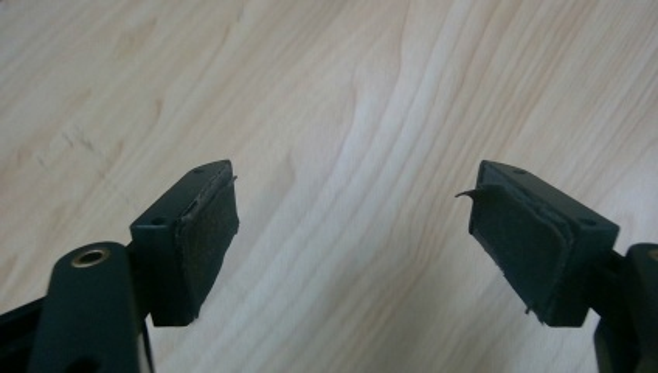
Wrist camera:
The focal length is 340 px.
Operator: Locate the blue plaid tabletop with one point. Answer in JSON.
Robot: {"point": null}
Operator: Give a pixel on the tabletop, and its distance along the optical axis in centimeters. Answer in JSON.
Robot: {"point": [349, 117], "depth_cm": 17.3}
